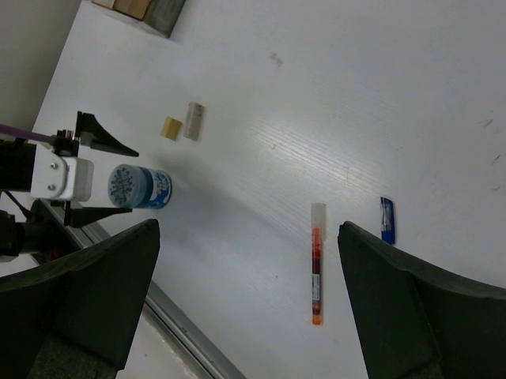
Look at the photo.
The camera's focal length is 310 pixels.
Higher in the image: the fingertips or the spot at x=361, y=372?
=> The fingertips.
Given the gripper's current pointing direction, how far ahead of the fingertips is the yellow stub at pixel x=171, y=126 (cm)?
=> 30.4 cm.
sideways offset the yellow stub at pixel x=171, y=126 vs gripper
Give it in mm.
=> Left by 136 mm.
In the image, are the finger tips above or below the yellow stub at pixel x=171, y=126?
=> Below.
